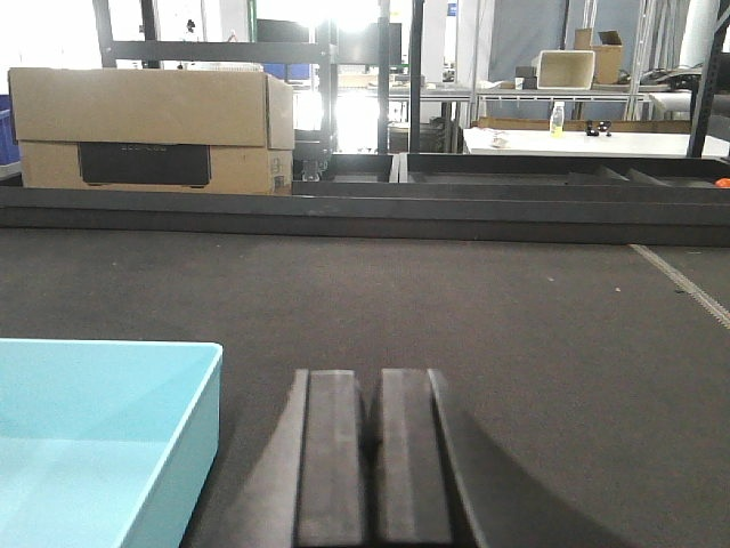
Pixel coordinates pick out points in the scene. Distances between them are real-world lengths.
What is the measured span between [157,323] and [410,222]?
0.474m

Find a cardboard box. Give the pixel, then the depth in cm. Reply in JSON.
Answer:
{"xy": [148, 128], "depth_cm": 99.9}

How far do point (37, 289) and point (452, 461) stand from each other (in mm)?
863

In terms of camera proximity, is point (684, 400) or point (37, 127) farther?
point (37, 127)

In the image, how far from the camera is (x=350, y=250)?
0.956 metres

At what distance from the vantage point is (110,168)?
3.373ft

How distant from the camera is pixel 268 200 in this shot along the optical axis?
100.4cm

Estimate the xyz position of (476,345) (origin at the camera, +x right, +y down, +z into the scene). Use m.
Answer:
(0.134, 0.105, 0.671)

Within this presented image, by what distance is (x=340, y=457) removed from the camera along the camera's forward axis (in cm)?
8.5

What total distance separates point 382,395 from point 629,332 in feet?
2.251

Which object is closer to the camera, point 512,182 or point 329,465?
point 329,465

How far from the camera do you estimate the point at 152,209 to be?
3.336 feet

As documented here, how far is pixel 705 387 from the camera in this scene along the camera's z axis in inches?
23.31

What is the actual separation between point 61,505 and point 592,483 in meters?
0.420

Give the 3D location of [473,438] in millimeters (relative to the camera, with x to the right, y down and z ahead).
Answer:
(18, 29, 91)

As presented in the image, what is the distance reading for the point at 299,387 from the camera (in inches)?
4.08

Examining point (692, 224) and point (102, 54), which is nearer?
point (692, 224)

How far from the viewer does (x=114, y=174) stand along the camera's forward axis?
3.383ft
